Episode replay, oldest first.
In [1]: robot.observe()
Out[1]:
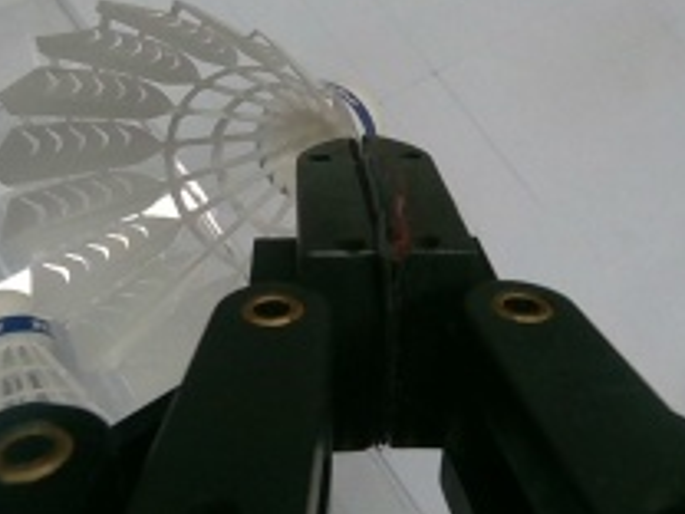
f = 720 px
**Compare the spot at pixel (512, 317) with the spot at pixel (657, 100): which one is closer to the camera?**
the spot at pixel (512, 317)

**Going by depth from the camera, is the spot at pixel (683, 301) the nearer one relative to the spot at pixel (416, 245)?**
no

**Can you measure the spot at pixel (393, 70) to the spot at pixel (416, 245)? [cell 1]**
9.0 in

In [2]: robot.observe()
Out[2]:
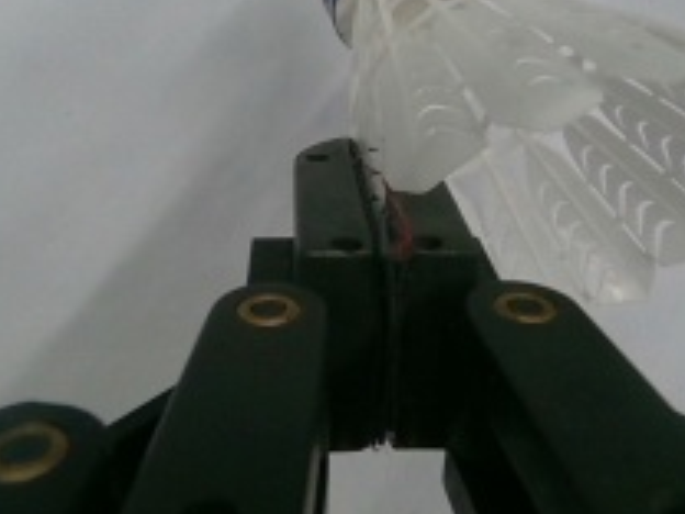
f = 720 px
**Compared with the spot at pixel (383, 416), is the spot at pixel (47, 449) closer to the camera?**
yes

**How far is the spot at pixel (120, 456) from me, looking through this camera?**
2.6 in

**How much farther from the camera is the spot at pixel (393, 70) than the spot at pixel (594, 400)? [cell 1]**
9.4 in

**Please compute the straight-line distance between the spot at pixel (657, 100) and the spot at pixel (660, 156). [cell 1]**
1.2 in

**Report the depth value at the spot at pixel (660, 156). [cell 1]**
12.6 in

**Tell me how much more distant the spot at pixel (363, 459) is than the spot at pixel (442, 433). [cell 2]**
2.1 in

